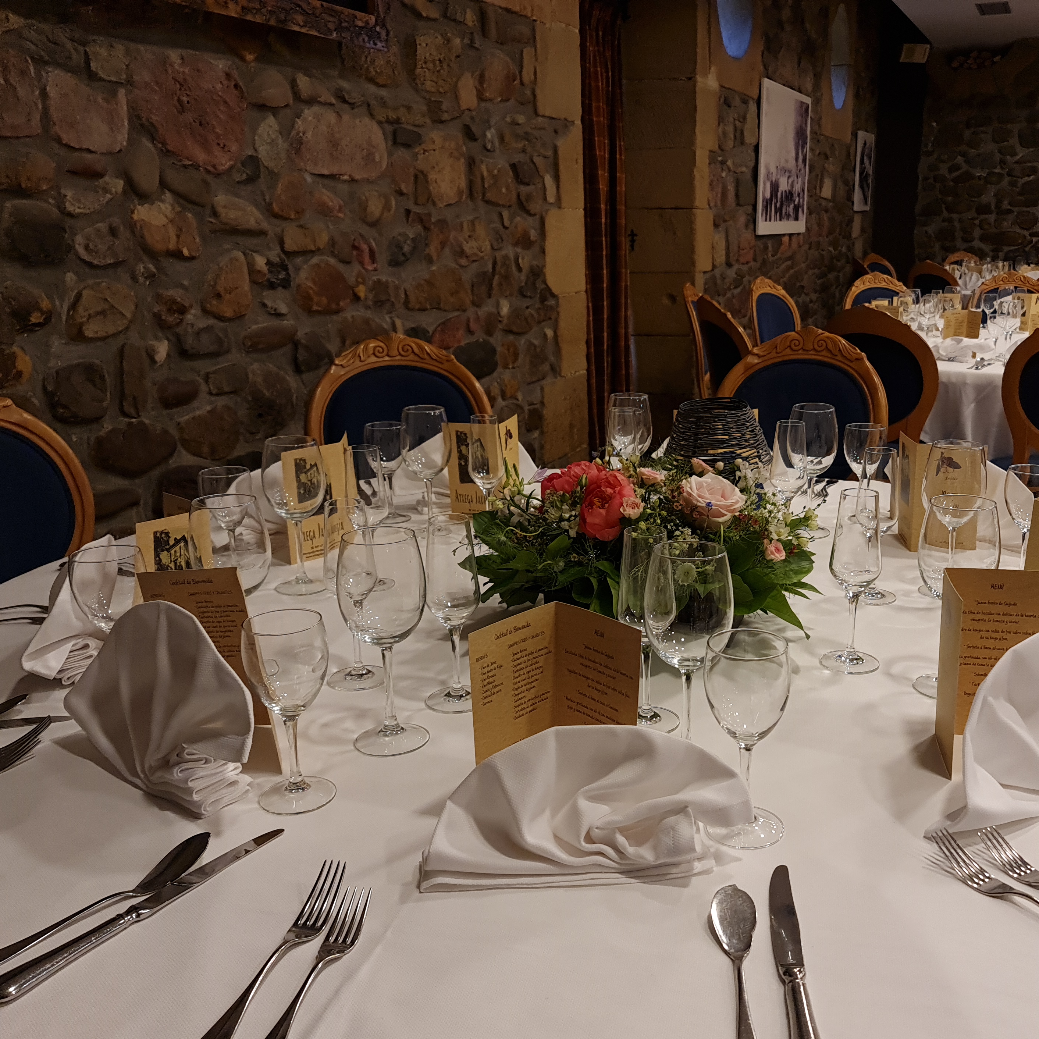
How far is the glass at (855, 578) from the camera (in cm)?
117.1
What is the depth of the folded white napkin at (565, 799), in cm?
80.9
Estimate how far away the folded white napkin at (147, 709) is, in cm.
99.1
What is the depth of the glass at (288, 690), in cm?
93.6
